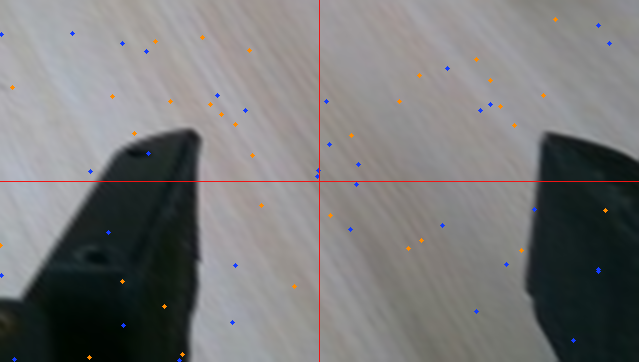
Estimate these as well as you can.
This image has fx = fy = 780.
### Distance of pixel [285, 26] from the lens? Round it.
18 cm

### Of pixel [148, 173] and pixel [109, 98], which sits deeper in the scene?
pixel [109, 98]

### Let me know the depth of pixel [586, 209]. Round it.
9 cm

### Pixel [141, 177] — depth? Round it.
9 cm

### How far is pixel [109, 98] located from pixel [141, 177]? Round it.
10 cm

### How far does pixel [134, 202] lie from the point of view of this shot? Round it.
8 cm

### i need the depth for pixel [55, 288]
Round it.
7 cm

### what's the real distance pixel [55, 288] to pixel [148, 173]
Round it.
2 cm

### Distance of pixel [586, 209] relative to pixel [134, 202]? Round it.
5 cm

